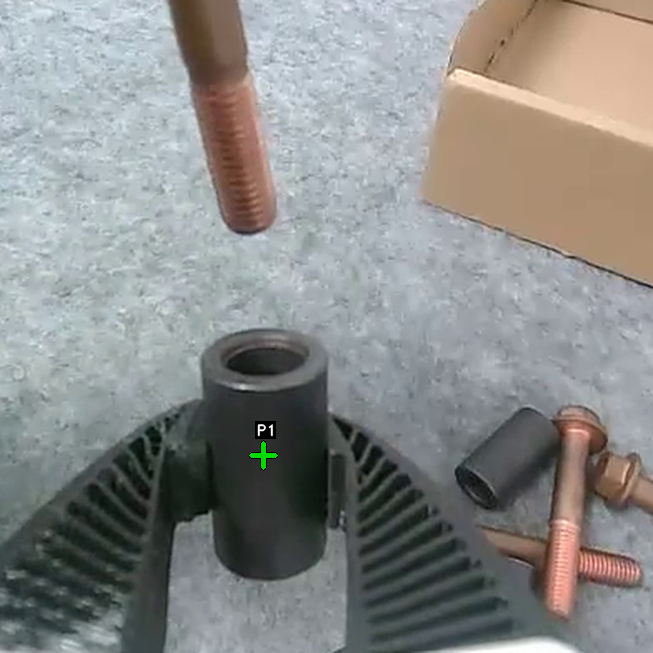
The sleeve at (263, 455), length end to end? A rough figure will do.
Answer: I'd say 4 cm.
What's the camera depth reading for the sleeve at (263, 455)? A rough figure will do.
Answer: Depth: 11 cm.
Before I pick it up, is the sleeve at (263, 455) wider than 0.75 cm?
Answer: yes
